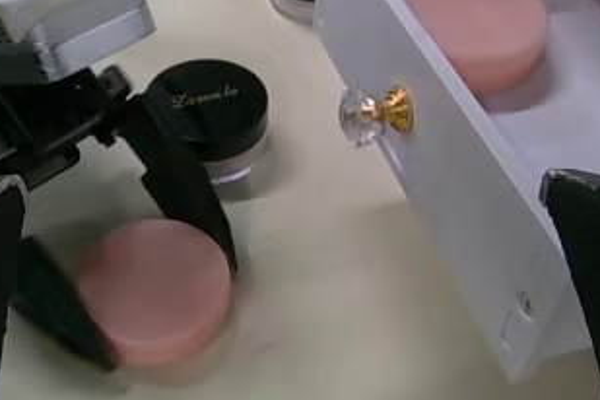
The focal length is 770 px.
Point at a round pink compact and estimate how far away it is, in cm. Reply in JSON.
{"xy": [156, 280], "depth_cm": 26.9}
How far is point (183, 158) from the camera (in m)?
0.29
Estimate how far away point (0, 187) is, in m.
0.09
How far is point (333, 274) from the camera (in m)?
0.28
